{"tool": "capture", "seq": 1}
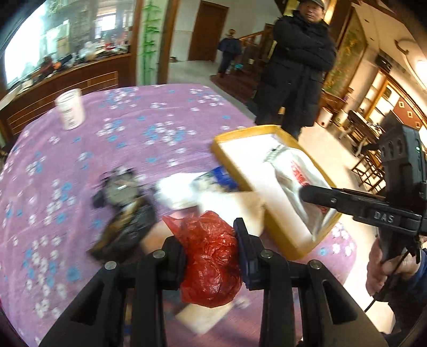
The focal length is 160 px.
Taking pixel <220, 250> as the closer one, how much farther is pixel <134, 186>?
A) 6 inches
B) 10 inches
A)
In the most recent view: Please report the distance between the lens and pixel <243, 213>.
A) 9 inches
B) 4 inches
A)
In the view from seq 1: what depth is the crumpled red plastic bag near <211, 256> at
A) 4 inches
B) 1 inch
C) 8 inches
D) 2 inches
A)
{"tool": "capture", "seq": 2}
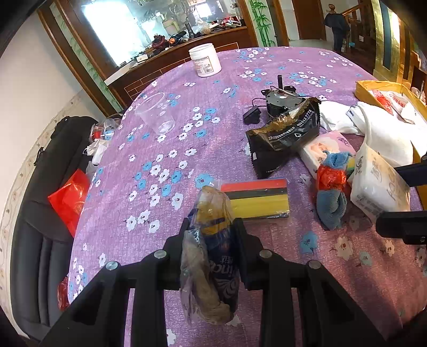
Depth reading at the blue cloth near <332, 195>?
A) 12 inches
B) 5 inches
B)
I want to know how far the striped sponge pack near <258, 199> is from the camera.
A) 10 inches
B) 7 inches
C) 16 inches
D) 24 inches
B)
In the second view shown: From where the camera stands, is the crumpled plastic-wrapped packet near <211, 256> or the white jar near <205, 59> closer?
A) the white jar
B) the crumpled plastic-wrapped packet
B)
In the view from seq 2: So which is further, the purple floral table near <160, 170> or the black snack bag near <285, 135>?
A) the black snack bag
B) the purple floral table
B)
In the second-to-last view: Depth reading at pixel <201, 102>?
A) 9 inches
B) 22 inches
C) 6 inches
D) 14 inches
B)
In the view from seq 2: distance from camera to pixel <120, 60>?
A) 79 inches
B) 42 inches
B)
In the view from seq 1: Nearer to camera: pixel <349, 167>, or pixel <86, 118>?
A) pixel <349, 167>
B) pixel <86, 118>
B)
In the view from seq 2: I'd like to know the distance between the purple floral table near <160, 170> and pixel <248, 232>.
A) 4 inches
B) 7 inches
B)
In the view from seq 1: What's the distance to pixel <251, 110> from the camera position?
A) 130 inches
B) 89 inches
B)
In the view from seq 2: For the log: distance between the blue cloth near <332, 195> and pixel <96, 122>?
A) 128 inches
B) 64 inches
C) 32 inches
B)
